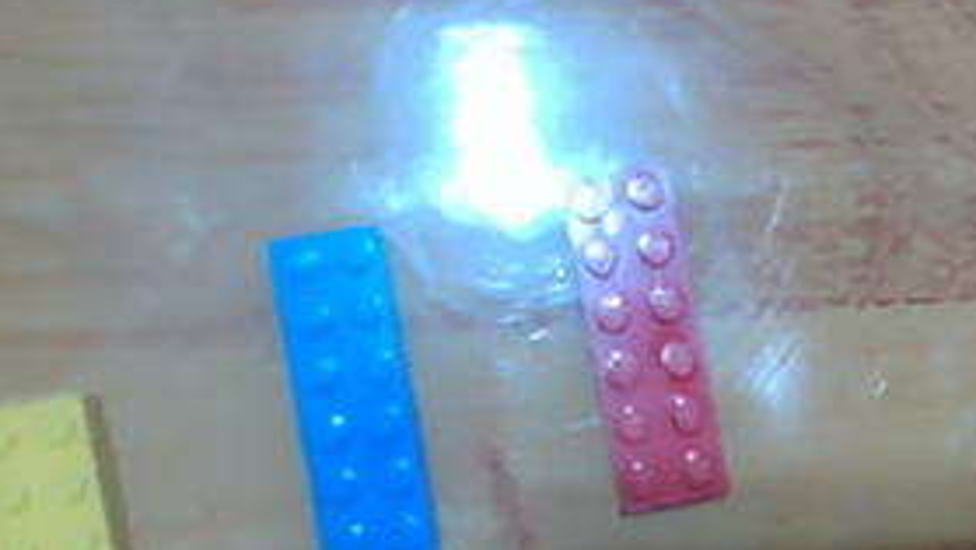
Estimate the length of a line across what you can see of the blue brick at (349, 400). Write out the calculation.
Physical span ≈ 1.6 cm
Edge pixels: (299, 410), (409, 390)
Span in pixels = sqrt((409 - 299)^2 + (410 - 390)^2) = 112 px
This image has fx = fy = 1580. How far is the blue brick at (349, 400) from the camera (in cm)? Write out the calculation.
Depth = focal length * physical span / span in pixels = 1580 * 1.6 / 112 = 22.6 cm
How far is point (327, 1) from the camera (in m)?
0.231
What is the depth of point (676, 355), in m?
0.226
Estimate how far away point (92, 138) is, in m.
0.230
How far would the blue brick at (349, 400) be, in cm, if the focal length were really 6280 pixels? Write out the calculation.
Depth = focal length * physical span / span in pixels = 6280 * 1.6 / 112 = 89.7 cm
